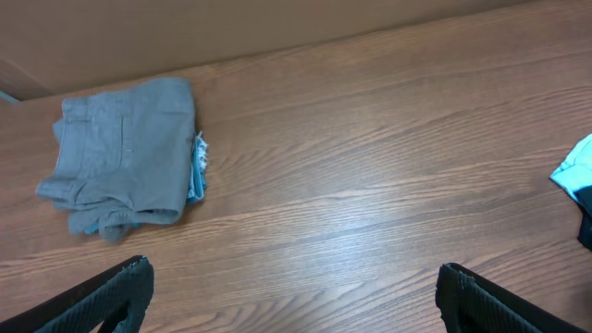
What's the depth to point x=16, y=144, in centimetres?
65.7 cm.
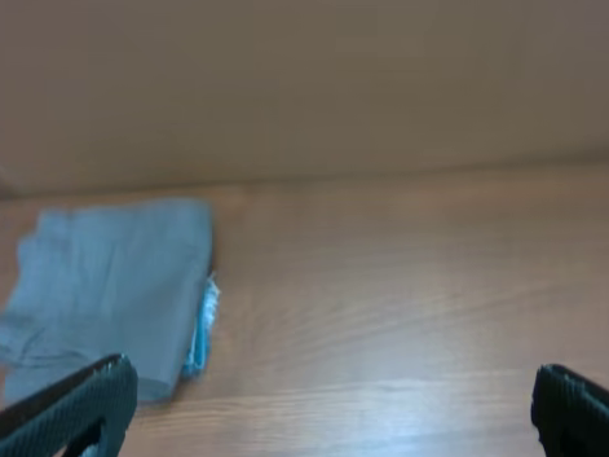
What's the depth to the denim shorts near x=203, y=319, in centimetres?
59.9 cm.
